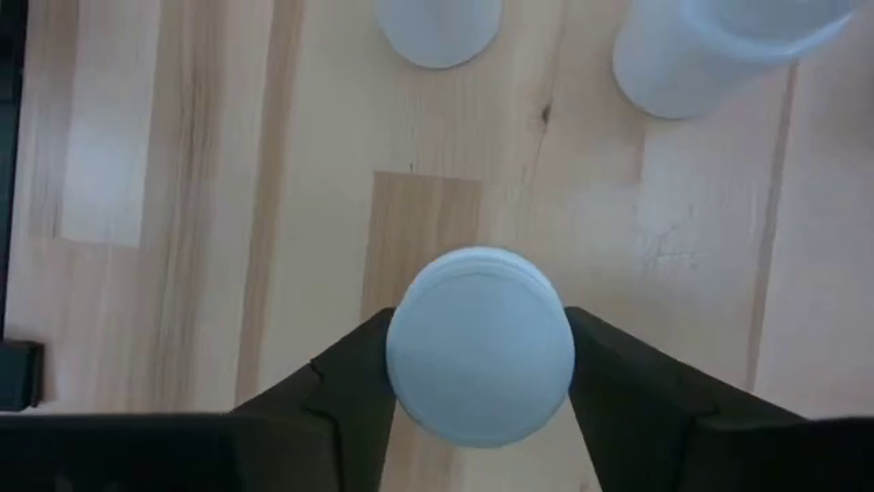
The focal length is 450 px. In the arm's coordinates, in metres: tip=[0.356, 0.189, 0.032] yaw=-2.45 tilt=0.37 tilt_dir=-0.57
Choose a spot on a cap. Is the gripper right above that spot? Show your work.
Cap: pixel (411, 358)
Where the gripper would land: (481, 324)
Error right in the picture ≈ -0.013 m
Error up in the picture ≈ -0.002 m
Picture right, in the arm's axes = (cos(yaw), sin(yaw)) = (cos(-2.45), sin(-2.45)) = (-0.770, -0.638)
Picture up, in the arm's axes = (-sin(yaw), cos(yaw)) = (0.638, -0.770)
Move = error right × picture right + error up × picture up = -0.013 × (-0.770, -0.638) + (-0.002) × (0.638, -0.770) = (0.009, 0.010) m
Target = tip + move = (0.356, 0.189) + (0.009, 0.010) = (0.365, 0.199) m
Length of the move = √(0.009² + 0.010²) = 0.013 m
Lined up (within 0.02 m)? 0.013 < 0.02, so yes
